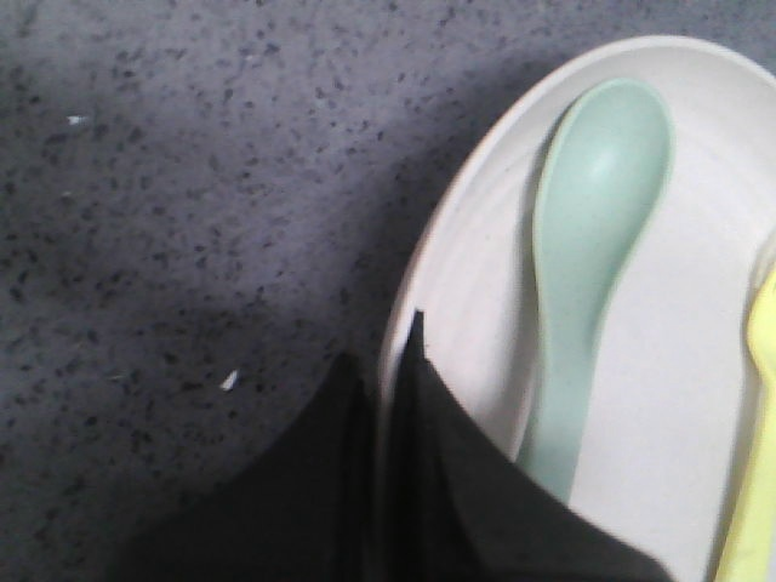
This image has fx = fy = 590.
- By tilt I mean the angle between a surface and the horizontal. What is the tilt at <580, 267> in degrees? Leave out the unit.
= 8
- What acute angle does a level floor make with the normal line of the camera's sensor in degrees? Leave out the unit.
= 63
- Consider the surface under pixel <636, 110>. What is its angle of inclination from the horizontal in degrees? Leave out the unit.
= 29
